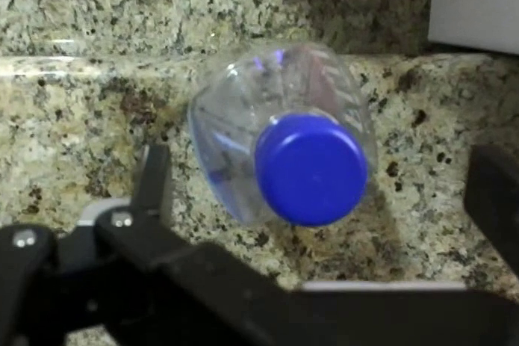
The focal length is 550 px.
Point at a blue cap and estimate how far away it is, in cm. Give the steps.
Location: (308, 153)
Opposite edges: (255, 170), (367, 170)
Size in the image = 367 - 255 = 112 px
True size ~ 3.0 cm
Depth = focal length * true size / size in the image = 550 * 3.0 / 112 = 14.7 cm
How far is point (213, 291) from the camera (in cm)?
8.7
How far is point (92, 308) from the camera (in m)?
0.116
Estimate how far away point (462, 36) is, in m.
0.372
